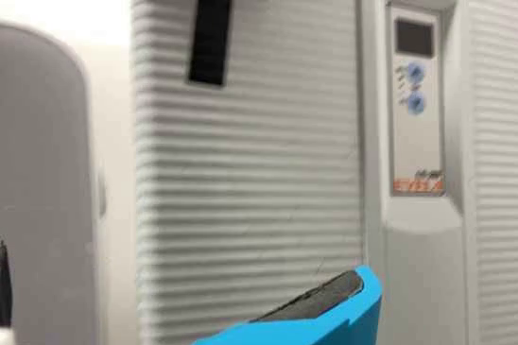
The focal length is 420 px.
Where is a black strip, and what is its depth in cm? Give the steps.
Location: (209, 49)
Endpoints: (193, 40), (227, 43)
Apparent size = √((227 - 193)² + (43 - 40)²) = 34 px
Actual size ≈ 1.3 cm
Distance = focal length × actual size / apparent size = 420 × 1.3 / 34 = 16.1 cm
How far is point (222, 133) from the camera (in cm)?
17.3
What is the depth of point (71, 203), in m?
0.189
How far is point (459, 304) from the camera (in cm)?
19.9
